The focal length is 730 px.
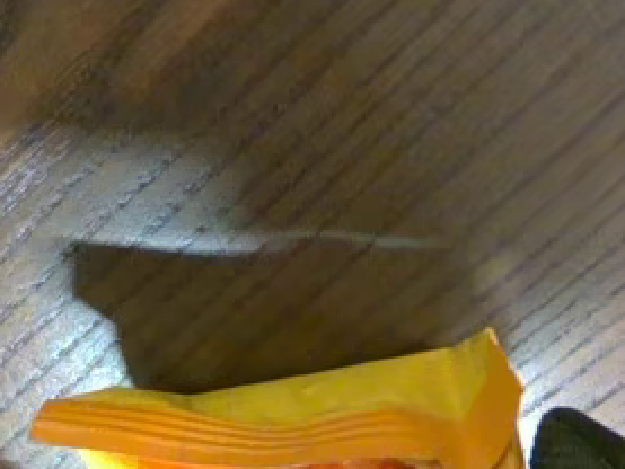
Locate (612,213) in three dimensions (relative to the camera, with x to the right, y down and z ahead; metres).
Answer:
(0.041, -0.003, 0.105)

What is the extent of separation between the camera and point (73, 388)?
108 millimetres

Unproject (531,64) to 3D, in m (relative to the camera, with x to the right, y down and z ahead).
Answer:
(0.028, -0.022, 0.096)

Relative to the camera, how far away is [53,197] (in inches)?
3.82

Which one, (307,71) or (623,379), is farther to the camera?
(623,379)

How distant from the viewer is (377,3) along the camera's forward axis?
0.091m

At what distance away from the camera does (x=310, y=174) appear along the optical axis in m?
0.099

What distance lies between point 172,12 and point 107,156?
0.069 feet

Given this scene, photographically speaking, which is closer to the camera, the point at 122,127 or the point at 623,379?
the point at 122,127

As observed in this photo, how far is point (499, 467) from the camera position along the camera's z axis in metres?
0.090

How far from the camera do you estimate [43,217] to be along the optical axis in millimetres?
98

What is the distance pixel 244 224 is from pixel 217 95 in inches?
0.72

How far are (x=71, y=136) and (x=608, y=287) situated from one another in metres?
0.078

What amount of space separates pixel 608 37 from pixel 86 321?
0.080m

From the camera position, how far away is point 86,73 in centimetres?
9.1

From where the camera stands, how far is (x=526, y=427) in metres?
0.117

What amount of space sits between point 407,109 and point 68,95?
4.4 cm

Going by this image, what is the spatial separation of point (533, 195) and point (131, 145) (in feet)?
0.179

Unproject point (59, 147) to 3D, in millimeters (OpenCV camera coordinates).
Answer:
(-34, -12, 94)

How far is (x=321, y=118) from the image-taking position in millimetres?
96
